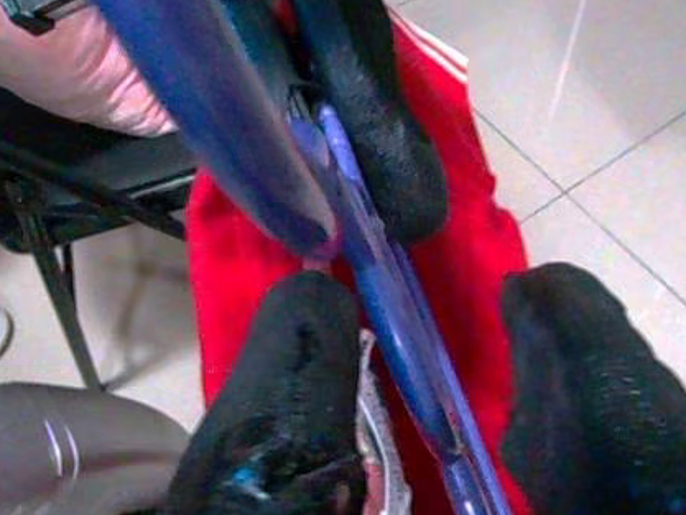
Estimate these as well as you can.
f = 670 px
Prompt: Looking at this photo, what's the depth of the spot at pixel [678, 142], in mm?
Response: The depth is 1068 mm.

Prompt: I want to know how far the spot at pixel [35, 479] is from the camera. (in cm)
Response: Maybe 40.6 cm.

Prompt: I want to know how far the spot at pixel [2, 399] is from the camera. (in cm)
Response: The camera is 41.8 cm from the spot at pixel [2, 399].

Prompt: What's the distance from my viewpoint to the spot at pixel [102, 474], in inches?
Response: Somewhere near 18.2 in.

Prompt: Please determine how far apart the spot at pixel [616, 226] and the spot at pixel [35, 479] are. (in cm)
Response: The distance is about 86.5 cm.

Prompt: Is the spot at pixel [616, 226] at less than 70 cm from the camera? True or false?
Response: false

